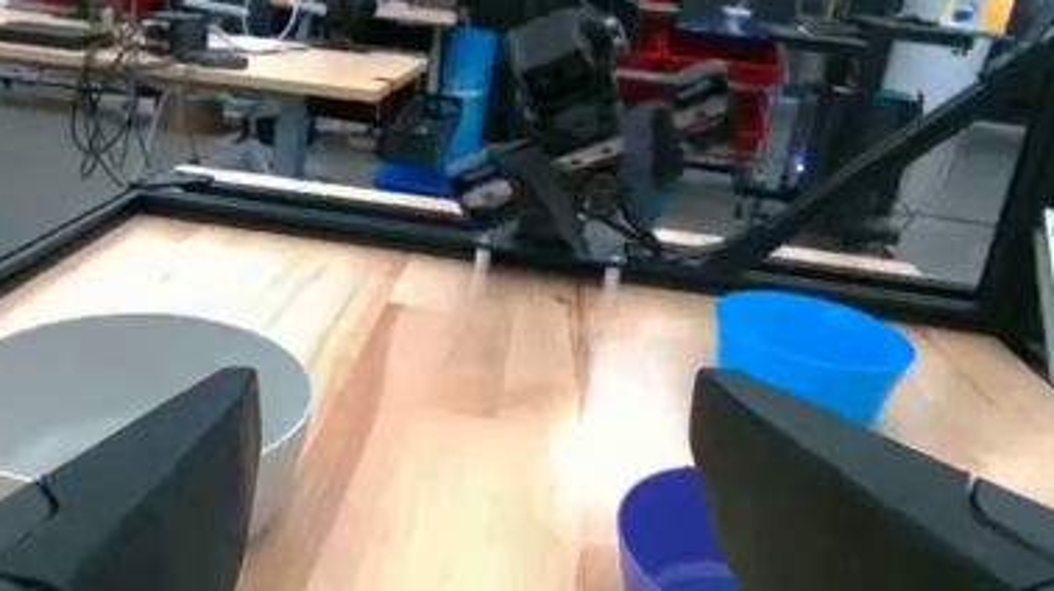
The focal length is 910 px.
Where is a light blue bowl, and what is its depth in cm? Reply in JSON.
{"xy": [835, 333], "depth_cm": 60.1}
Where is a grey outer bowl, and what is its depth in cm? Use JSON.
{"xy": [54, 386], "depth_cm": 43.3}
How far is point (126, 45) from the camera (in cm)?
221.1
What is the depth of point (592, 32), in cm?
54.9
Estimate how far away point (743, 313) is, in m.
0.60
